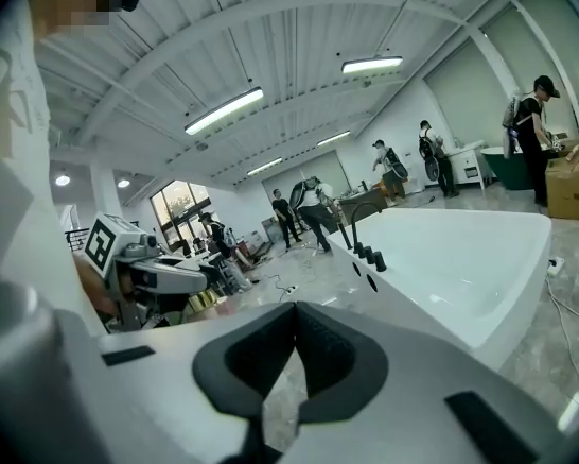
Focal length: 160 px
Please report the distance between the lens and the surface at (252, 280). Measure in feet. Answer in a sentence. -> I'd estimate 10.0 feet.
Please report the distance between the lens and the surface at (204, 158). Measure in feet. Answer in a sentence. -> I'd estimate 11.1 feet.
Please report the distance between the lens and the surface at (316, 130). Measure in feet. Answer in a sentence. -> I'd estimate 14.3 feet.
Please report the distance between the lens and the surface at (270, 219). Measure in feet. Answer in a sentence. -> I'd estimate 16.4 feet.
Please report the distance between the lens and the surface at (249, 153). Measure in feet. Answer in a sentence. -> I'd estimate 14.1 feet.
Please report the distance between the lens and the surface at (435, 143). Measure in feet. Answer in a sentence. -> I'd estimate 6.7 feet.
depth of the surface at (378, 282)
Measure in feet. Answer in a sentence. -> That's 2.2 feet.
The surface at (252, 280) is how far from the surface at (378, 282), in feet? Answer in a sentence. -> I get 8.9 feet.
